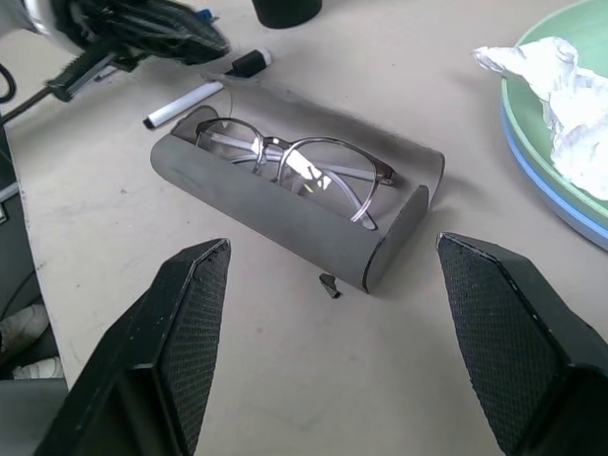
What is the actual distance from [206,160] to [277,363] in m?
0.111

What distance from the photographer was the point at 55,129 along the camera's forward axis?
12.70 inches

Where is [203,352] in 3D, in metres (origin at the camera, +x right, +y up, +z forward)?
(-0.020, -0.025, 0.078)

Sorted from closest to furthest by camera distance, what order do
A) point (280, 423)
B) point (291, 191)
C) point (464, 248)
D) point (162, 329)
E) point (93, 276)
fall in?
point (162, 329), point (464, 248), point (280, 423), point (291, 191), point (93, 276)

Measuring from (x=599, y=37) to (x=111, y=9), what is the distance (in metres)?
0.280

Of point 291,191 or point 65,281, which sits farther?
point 65,281

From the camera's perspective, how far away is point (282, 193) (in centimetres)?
18.3

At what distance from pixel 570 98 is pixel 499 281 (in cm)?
12.7

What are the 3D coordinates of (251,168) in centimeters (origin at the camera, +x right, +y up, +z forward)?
(-2.9, 3.2, 21.0)

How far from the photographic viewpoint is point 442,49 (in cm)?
27.8

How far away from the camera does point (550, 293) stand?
0.069 m

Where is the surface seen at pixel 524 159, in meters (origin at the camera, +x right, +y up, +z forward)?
(0.100, 0.031, 0.178)

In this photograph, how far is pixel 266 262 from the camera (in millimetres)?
202

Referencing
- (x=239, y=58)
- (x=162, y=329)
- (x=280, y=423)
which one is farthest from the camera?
(x=239, y=58)

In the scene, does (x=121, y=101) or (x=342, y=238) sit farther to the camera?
(x=121, y=101)

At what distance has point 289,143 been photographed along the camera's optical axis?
8.93 inches

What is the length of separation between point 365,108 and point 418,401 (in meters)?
0.180

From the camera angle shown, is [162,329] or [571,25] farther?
[571,25]

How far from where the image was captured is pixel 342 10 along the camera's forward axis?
1.123 feet

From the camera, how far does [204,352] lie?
79mm

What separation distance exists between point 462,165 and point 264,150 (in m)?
0.110

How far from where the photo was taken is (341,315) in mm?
177

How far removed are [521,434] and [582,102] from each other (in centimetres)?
14.4
